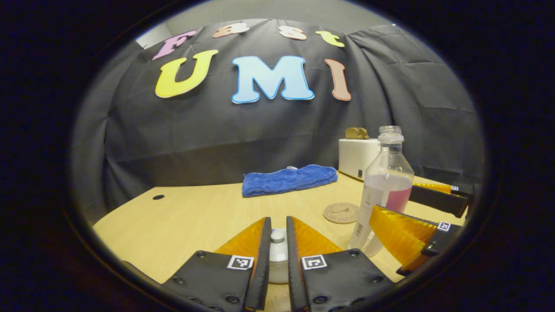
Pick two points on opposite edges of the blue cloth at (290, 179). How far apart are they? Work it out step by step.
Physical size ≈ 34.9 cm
Edge pixels: (242, 186), (336, 173)
Apparent size = √((336 − 242)² + (186 − 173)²) = 95 px
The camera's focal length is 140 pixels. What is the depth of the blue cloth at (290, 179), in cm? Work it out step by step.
Distance from the camera = focal length × physical size ÷ apparent size = 140 × 34.9 ÷ 95 = 51.4 cm
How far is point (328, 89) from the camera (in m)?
0.608
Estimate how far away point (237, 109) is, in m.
0.551
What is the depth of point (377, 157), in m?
0.130
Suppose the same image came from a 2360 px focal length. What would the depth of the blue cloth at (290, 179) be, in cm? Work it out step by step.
Distance from the camera = focal length × physical size ÷ apparent size = 2360 × 34.9 ÷ 95 = 867.0 cm
